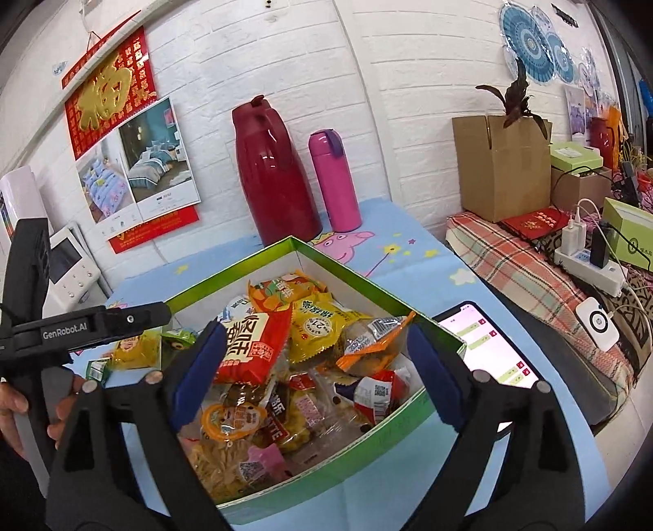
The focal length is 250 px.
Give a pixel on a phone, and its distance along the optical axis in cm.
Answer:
(490, 347), 17.5 cm

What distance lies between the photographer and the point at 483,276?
414 millimetres

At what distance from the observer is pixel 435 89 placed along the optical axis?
0.47 meters

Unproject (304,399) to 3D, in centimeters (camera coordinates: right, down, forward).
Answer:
(-0.8, 10.9, 17.1)

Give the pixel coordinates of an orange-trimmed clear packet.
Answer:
[376,343]

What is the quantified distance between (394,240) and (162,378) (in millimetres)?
394

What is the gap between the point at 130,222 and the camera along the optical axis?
56.3 cm

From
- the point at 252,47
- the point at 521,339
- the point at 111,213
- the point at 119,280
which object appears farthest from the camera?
the point at 119,280

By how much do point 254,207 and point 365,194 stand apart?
27.7 cm

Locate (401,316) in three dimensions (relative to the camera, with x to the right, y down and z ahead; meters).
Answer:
(0.069, 0.047, 0.189)

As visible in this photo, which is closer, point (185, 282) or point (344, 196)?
point (344, 196)

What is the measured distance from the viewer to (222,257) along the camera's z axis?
0.56 metres

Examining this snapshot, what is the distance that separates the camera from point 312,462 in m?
0.14

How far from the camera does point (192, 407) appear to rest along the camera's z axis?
68mm

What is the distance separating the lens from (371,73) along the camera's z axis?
1.485ft

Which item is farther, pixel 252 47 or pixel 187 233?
pixel 187 233

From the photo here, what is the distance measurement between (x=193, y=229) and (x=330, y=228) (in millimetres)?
370

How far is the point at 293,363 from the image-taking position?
196 mm

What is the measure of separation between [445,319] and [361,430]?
5.53 inches
